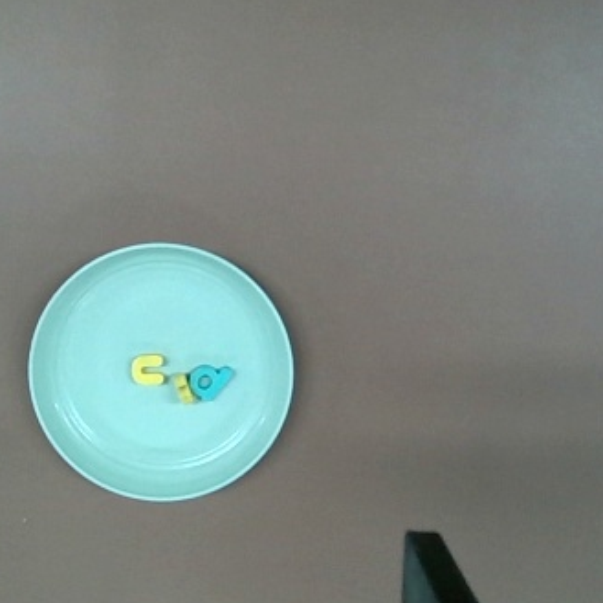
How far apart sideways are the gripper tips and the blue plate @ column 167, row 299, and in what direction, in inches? About 1.9 in to the left, I think.
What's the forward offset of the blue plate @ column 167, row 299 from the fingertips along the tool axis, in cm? 38.3 cm forward.
